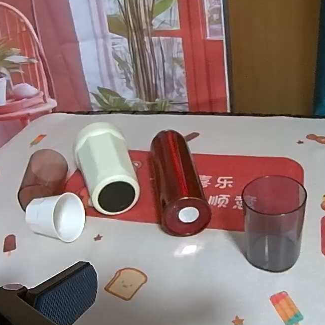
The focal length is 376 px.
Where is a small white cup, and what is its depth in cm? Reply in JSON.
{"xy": [56, 217], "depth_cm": 45.1}
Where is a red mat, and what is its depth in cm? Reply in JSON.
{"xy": [226, 190], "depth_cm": 55.0}
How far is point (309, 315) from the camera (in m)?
0.364
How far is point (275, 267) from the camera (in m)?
0.411
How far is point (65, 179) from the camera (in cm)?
56.1
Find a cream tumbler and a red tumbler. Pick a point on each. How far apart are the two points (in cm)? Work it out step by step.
Cream tumbler: pixel (106, 167), depth ≈ 49.3 cm
Red tumbler: pixel (180, 182), depth ≈ 48.7 cm
Offset in the image plane ≈ 10.4 cm
Depth offset = 49.3 - 48.7 = 0.6 cm
Total distance = √(offset in the image plane² + depth offset²) = √(10.4² + 0.6²) = 10.4 cm
